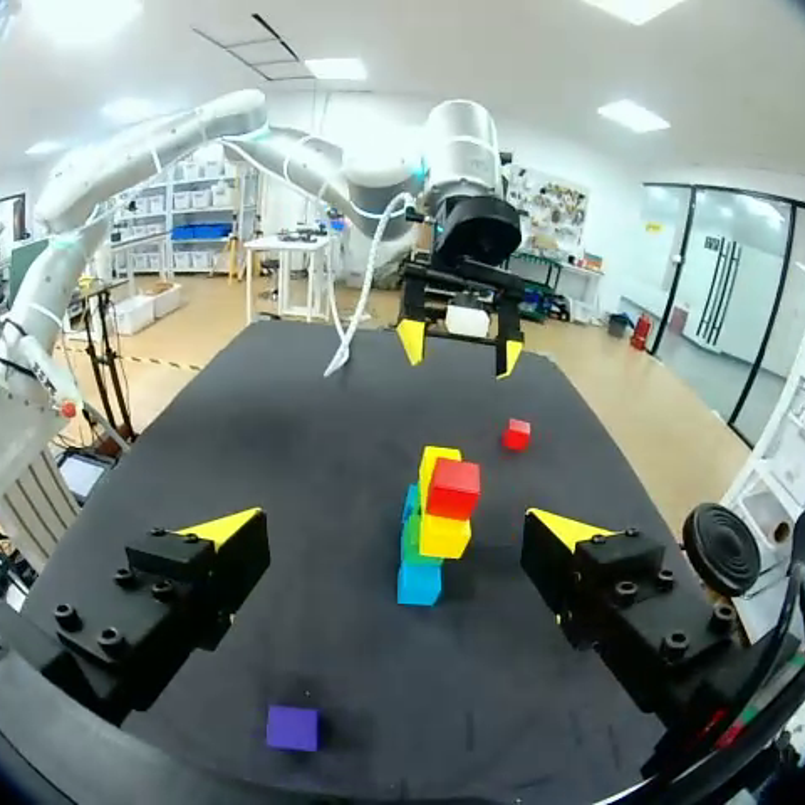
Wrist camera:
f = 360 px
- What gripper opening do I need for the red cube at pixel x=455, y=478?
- To fit around the red cube at pixel x=455, y=478, the fingers should spread 31 mm.
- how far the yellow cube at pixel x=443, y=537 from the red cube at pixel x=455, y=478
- A string stretched from the yellow cube at pixel x=443, y=537 to the red cube at pixel x=455, y=478 would measure 42 mm.
